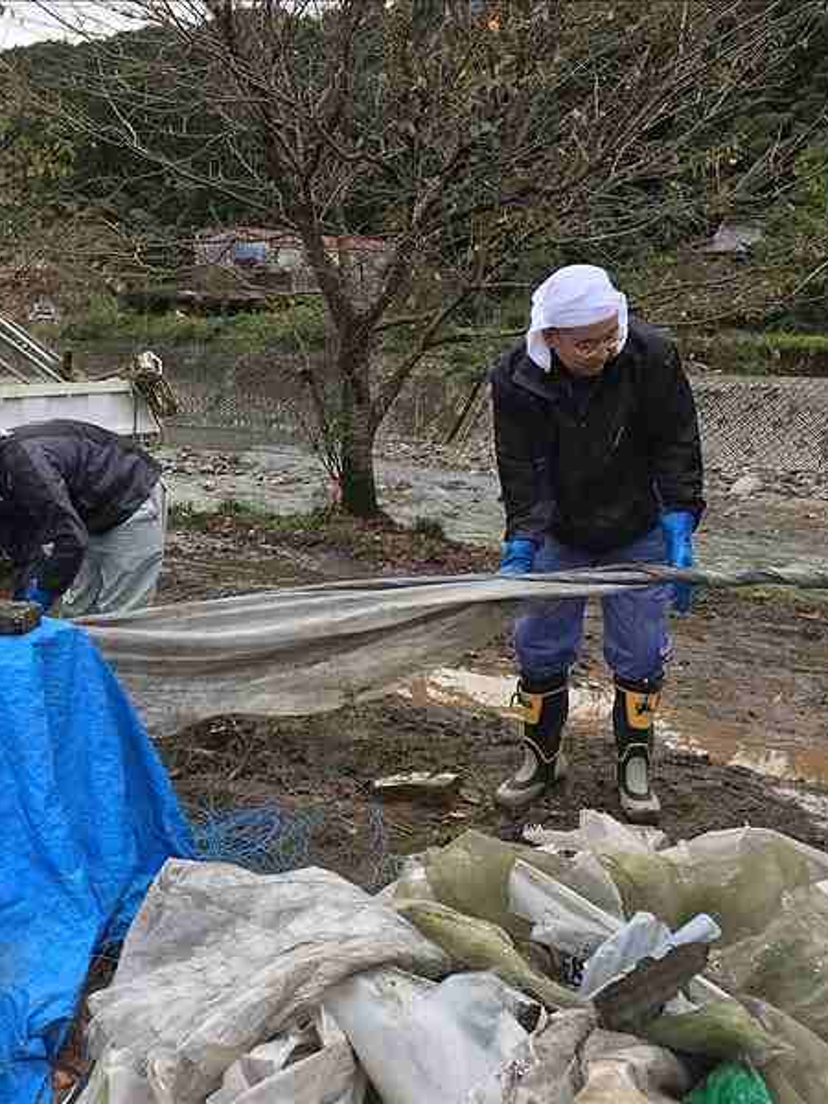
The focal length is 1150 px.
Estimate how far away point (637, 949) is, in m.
2.037
